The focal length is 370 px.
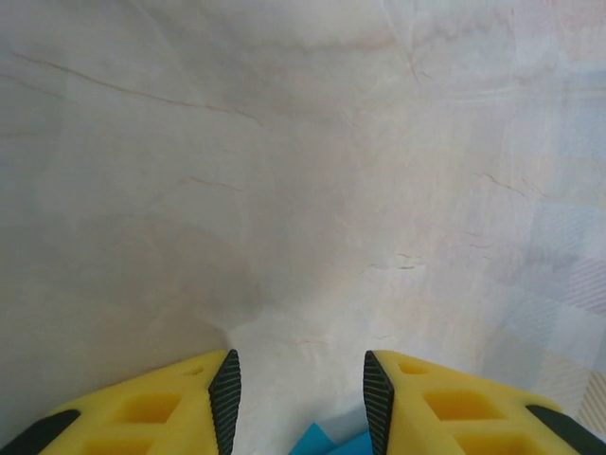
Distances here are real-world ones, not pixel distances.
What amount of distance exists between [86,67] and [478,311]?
0.200m

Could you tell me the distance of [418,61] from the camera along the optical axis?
11.5 cm

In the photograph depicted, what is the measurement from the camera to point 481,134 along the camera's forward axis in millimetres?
152

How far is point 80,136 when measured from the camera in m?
0.062

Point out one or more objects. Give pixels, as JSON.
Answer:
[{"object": "paper plane", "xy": [332, 446]}]

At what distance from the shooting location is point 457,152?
14.3 cm

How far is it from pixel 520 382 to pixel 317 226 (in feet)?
0.912

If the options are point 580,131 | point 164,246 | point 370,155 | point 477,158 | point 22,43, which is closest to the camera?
point 22,43

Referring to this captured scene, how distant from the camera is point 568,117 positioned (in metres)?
0.217

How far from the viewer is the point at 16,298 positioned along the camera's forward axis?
0.061m

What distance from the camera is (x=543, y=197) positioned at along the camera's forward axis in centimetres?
22.1

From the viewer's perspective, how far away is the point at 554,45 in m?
0.179

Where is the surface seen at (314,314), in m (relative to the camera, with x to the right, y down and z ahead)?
(0.005, 0.025, 0.111)

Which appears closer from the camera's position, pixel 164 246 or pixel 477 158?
pixel 164 246

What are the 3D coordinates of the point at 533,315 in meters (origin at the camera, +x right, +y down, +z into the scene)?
(0.172, 0.063, 0.268)

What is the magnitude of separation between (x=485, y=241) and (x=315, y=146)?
0.123 metres

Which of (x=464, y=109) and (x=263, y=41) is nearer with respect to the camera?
(x=263, y=41)

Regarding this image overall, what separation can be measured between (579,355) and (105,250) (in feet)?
1.795
